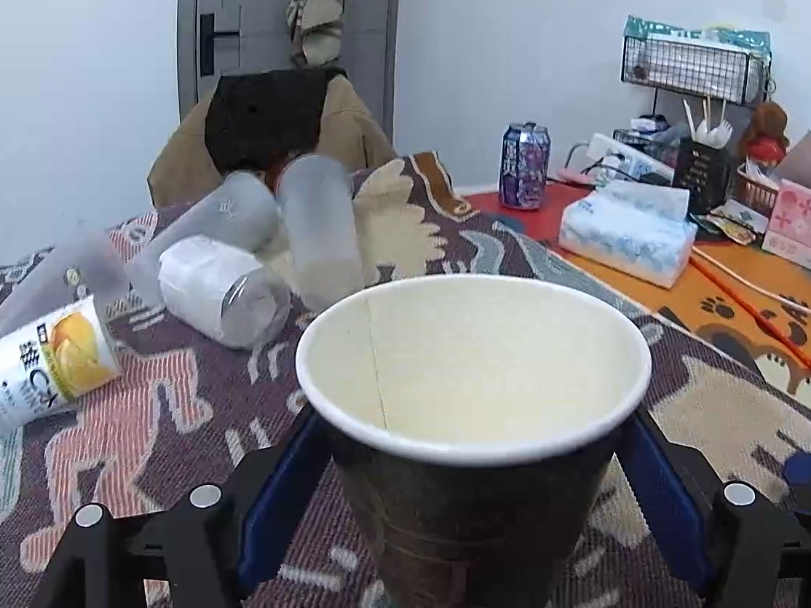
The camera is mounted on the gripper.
If a tool must reach the dark paper cup from the side facing the tissue pack, is that right or left, from the camera's view?
Answer: right
Would moving the gripper leftward in the image take it from the dark paper cup toward the tissue pack?
Answer: no
If a robot cleared objects in order of distance from the camera, nearest first, would the tissue pack be cleared before the dark paper cup?
Answer: no
